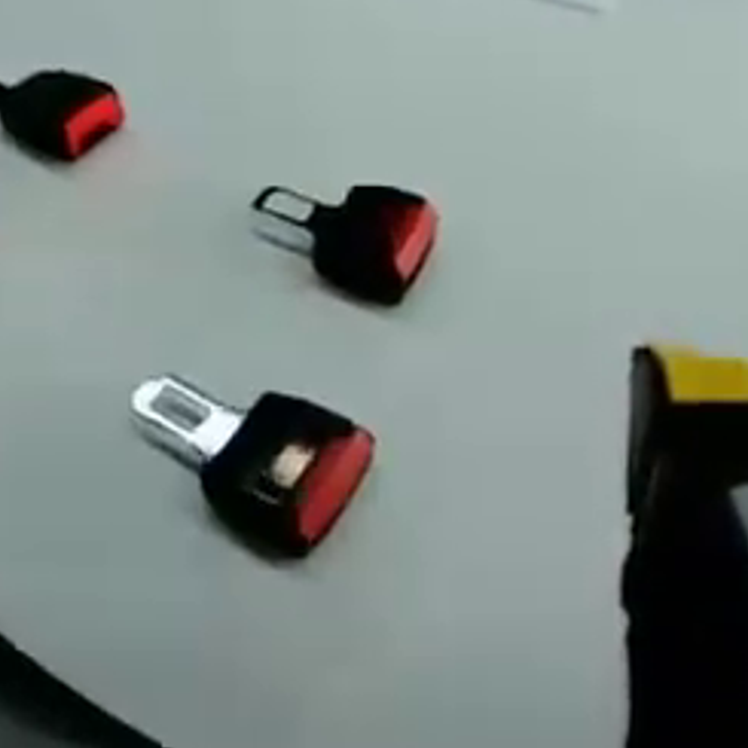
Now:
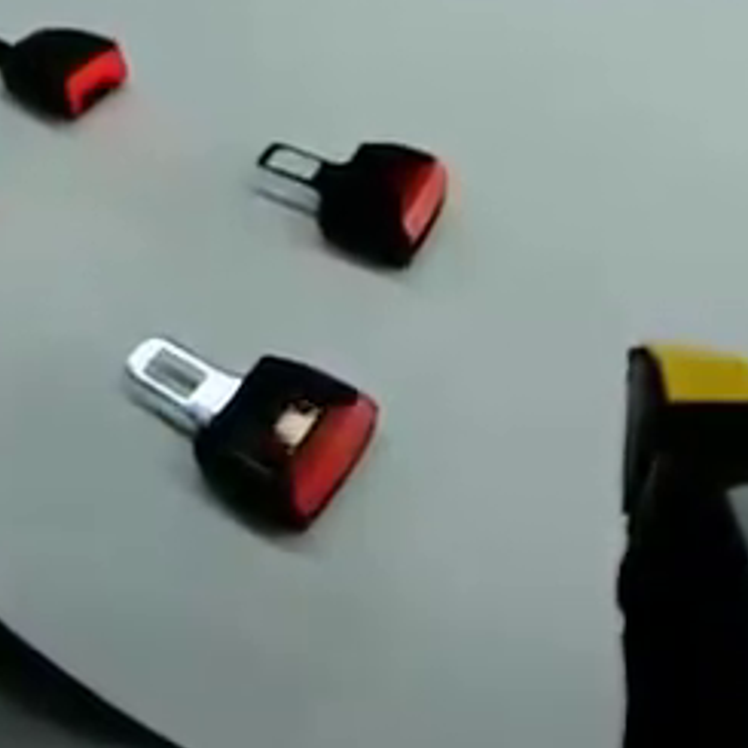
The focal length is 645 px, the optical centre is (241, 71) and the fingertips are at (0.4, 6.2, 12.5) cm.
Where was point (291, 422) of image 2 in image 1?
[292, 455]
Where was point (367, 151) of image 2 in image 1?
[359, 193]
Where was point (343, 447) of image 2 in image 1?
[342, 478]
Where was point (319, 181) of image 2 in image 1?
[312, 223]
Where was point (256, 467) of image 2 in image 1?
[262, 498]
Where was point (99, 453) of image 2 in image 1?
[105, 488]
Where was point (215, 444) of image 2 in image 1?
[220, 477]
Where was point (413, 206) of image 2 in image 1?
[404, 246]
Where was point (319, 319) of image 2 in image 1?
[315, 356]
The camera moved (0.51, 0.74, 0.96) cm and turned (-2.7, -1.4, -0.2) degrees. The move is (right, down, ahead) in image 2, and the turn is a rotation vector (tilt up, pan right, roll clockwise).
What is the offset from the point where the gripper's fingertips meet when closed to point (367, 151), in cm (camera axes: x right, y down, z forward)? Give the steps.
In image 1: (359, 193)
Lens distortion: too large to triangulate
Depth by eye ≈ 28.8 cm
Right of the camera ≈ 5.8 cm
Down from the camera ≈ 3.6 cm
From the fingertips = (right, down, depth) - fingertips = (5.8, 3.6, 28.8) - (0.4, 6.2, 12.5) = (5.4, -2.6, 16.3) cm
Would closing now pinch that exact spot? no
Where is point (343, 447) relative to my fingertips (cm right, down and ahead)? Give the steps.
In image 1: (342, 478)
Lens distortion: too large to triangulate
Depth by eye ≈ 17.5 cm
Right of the camera ≈ 3.2 cm
Down from the camera ≈ 11.8 cm
From the fingertips = (right, down, depth) - fingertips = (3.2, 11.8, 17.5) - (0.4, 6.2, 12.5) = (2.8, 5.6, 5.0) cm
Would closing now pinch that exact spot? no
